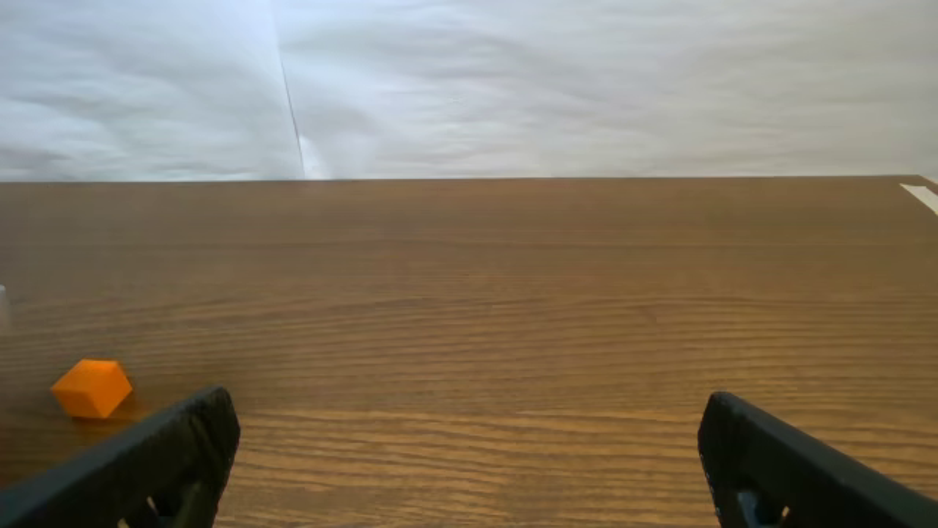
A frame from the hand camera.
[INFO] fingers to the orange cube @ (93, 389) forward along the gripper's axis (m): 0.156
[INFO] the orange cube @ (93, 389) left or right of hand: left
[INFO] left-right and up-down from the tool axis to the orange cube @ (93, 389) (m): left by 0.245, down by 0.140
